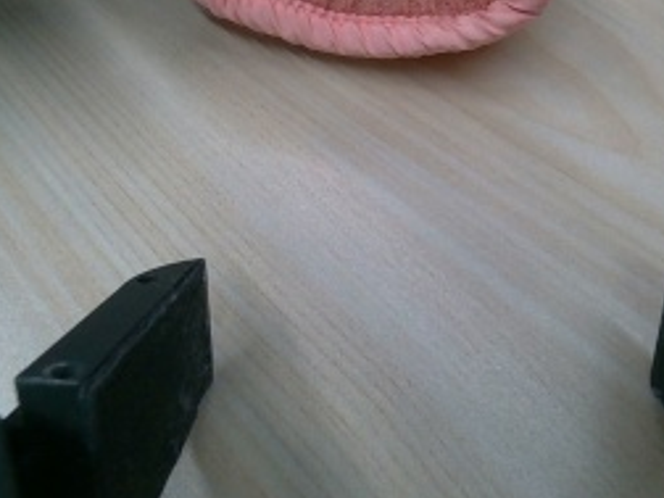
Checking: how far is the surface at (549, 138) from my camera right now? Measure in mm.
126 millimetres

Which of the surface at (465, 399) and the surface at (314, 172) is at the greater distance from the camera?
the surface at (314, 172)

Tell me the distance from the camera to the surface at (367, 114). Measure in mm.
132 millimetres

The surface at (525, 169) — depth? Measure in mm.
122 millimetres

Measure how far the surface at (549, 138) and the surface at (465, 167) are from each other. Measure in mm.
21 millimetres

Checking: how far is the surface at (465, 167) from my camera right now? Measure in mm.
123 millimetres

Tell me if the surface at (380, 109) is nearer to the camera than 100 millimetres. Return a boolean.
false

